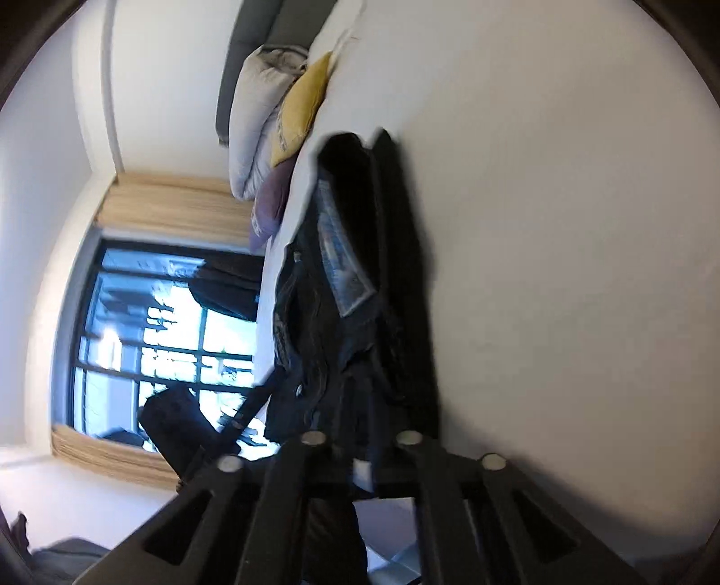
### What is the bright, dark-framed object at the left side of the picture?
A window

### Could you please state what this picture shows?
The picture shows a sideways view of a bedroom in which a black fabric item lies on a pale bed in front of a gripper.

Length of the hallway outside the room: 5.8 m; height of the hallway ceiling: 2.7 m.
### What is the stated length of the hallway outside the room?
The stated length of the hallway is 5.8 m.

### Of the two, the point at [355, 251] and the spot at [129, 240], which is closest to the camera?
point at [355, 251]

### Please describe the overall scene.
The view is turned on its side and shows a bedroom with a large, pale bed. A black fabric item, which resembles a bag, rests on the bed, with several pillows near the headboard. A bright window with tan curtains is in the background, and dark gripper parts appear along the bottom edge.

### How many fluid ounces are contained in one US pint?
One US pint contains 16 US fluid ounces.

